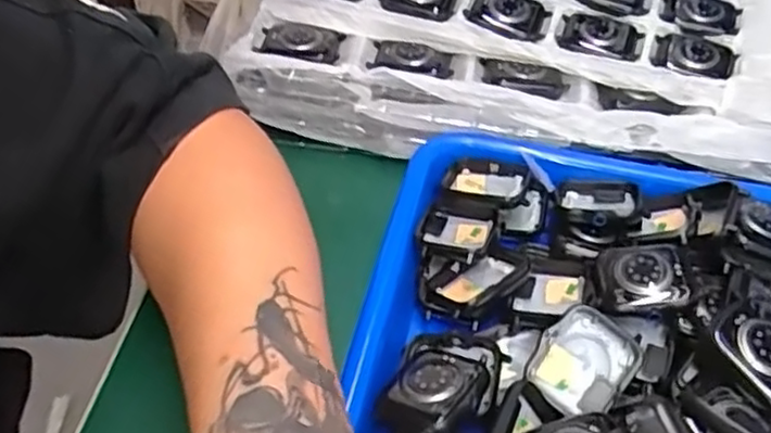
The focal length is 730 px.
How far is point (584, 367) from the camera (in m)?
0.30
